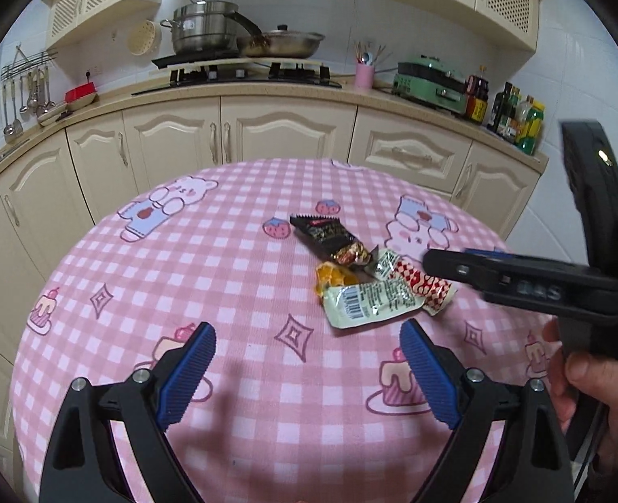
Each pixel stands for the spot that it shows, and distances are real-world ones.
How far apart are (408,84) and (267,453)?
3.330ft

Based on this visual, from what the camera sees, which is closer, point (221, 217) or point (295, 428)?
point (295, 428)

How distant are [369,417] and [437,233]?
0.216 meters

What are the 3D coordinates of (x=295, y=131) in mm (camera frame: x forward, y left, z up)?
(678, 40, 356)

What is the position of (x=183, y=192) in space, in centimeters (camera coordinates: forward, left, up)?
(26.7, 15.1, 7.1)

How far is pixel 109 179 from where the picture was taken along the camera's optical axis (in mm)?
771

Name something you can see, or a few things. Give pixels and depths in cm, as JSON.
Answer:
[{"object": "green appliance", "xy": [430, 84], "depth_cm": 63.4}, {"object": "red-and-white patterned wrapper", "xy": [420, 284], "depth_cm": 18.3}, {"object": "orange wrapper", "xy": [331, 276], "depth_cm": 17.8}, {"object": "pink utensil cup", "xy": [364, 74], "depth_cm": 84.8}, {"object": "pan", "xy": [284, 43], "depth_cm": 62.4}, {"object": "barcode", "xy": [353, 302], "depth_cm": 16.7}]

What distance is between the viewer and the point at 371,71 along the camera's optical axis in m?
0.840

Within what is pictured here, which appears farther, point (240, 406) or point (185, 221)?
point (185, 221)

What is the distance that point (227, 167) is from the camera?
1.063 feet

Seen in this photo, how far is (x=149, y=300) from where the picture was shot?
156 mm

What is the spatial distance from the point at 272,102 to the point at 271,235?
57.6cm

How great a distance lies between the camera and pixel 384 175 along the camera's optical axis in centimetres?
35.5

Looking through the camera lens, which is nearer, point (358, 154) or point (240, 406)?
point (240, 406)

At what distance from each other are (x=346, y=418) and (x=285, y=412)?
0.035 m

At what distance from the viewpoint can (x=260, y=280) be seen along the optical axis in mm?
185

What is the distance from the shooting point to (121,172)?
2.480 feet

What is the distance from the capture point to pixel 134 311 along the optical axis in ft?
0.482
